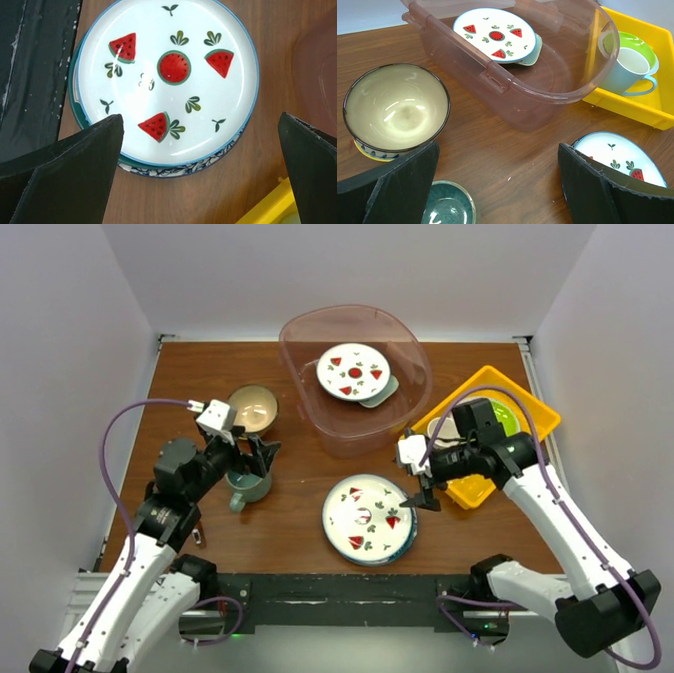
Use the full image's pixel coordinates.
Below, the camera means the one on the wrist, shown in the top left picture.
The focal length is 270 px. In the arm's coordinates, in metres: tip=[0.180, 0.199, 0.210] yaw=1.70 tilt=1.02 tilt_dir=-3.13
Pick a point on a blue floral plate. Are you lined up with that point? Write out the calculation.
Blue floral plate: at (183, 169)
Where the gripper would land if it went straight down: (173, 121)
Error right in the image ≈ 0.013 m
Error up in the image ≈ -0.055 m
Image right, in the arm's axes = (cos(yaw), sin(yaw)) = (cos(1.70), sin(1.70)) = (-0.129, 0.992)
Image up, in the arm's axes = (-sin(yaw), cos(yaw)) = (-0.992, -0.129)
Move = error right · image right + error up · image up = 0.013 · (-0.129, 0.992) + (-0.055) · (-0.992, -0.129) = (0.053, 0.020) m
New position = tip + move = (0.180, 0.199) + (0.053, 0.020) = (0.233, 0.219) m
Distance to move = √(0.053² + 0.020²) = 0.057 m
Lined up (within 0.02 m)? 0.057 ≥ 0.02, so no
